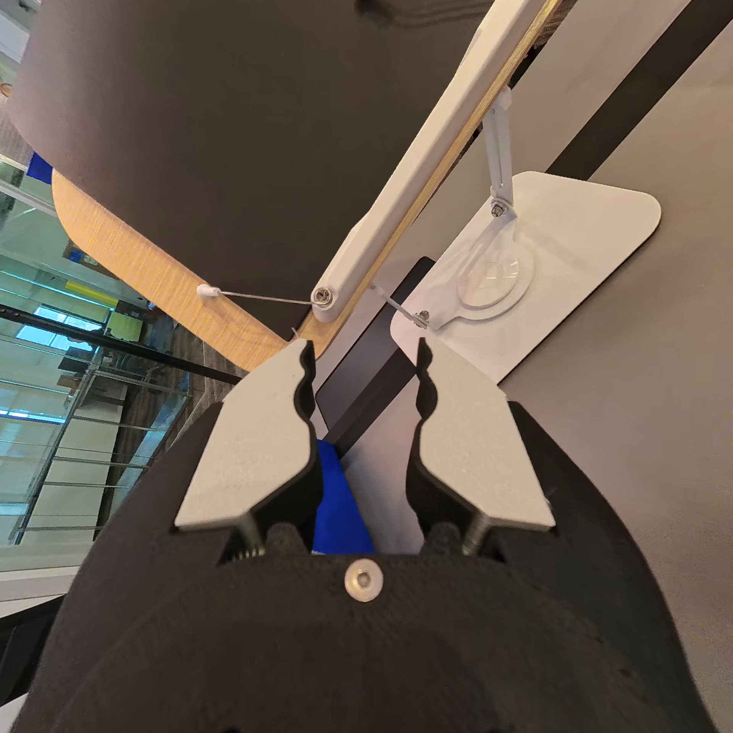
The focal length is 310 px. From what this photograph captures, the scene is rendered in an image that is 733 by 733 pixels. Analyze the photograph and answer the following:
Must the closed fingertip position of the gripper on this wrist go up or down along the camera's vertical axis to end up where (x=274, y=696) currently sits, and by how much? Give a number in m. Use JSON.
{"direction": "down", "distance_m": 0.052}

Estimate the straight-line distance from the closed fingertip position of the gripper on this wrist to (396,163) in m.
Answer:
0.111

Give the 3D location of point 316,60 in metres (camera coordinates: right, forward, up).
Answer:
(-0.029, 0.179, 0.177)

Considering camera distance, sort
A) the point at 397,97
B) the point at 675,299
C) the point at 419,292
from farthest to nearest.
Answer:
1. the point at 419,292
2. the point at 675,299
3. the point at 397,97

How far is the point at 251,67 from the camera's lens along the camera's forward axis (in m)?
0.186

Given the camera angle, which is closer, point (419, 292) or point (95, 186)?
point (95, 186)

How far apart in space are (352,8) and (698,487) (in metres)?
0.333

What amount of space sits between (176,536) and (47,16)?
438mm

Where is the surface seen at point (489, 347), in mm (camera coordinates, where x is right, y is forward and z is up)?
(115, 289, 18)

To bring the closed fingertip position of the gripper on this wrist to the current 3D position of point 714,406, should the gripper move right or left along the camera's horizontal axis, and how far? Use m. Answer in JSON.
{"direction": "right", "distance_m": 0.204}

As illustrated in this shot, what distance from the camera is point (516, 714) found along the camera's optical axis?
1.46 inches

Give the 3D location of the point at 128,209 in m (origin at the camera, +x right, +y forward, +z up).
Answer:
(-0.162, 0.210, 0.107)

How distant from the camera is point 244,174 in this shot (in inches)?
7.63

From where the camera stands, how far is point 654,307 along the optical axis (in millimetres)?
215

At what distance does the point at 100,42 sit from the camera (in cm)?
21.5

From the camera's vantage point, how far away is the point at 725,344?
7.29 inches

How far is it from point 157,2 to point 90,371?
13.220 feet

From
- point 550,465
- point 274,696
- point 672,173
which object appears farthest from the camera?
point 672,173

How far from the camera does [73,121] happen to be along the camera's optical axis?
22.0 cm

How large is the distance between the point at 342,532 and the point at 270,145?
12.14 inches

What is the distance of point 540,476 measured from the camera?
0.228 ft

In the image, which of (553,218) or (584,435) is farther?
(553,218)

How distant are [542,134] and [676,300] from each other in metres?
0.238

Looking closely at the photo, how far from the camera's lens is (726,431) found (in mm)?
174

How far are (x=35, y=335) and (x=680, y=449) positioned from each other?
23.005 ft

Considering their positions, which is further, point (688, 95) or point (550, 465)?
point (688, 95)

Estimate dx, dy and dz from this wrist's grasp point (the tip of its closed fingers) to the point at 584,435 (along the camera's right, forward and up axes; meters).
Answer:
(0.155, 0.077, -0.060)
